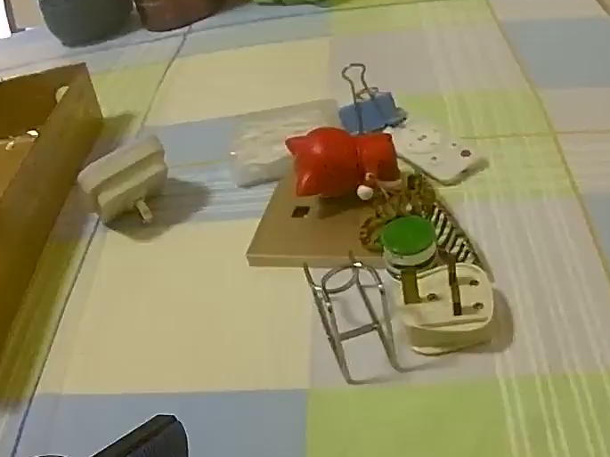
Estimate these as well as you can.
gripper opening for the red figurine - 1.7 inches.
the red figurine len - 2.6 inches.
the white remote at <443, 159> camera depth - 17.9 inches.
